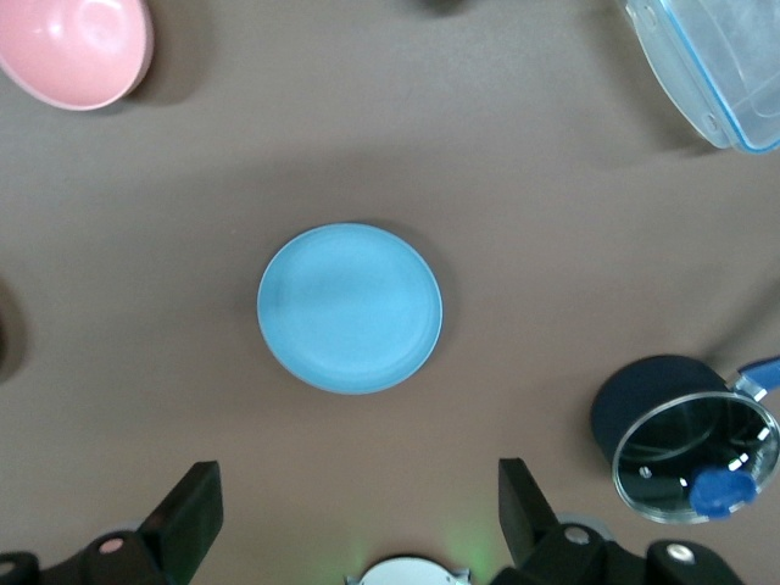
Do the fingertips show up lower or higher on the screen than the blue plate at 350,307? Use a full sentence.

The fingertips are lower in the photo.

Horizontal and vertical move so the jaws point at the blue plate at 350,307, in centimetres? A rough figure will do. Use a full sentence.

The horizontal and vertical correction to target the blue plate at 350,307 is 3 centimeters to the left and 0 centimeters up.

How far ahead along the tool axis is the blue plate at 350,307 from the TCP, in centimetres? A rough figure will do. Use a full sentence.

The forward distance from the fingertips along the tool axis to the blue plate at 350,307 is 37 centimeters.

